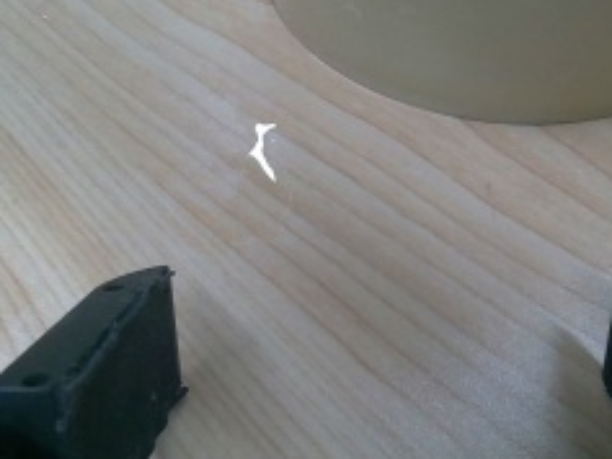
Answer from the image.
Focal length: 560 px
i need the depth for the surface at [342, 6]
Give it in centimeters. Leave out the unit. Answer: 12.5
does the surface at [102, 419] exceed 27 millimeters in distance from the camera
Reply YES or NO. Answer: YES
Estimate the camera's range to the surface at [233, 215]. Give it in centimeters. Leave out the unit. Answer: 12.1
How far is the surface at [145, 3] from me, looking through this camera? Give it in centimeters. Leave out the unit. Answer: 15.8
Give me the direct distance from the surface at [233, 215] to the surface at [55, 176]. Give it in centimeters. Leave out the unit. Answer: 4.2
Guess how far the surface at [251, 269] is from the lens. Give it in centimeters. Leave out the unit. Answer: 11.4
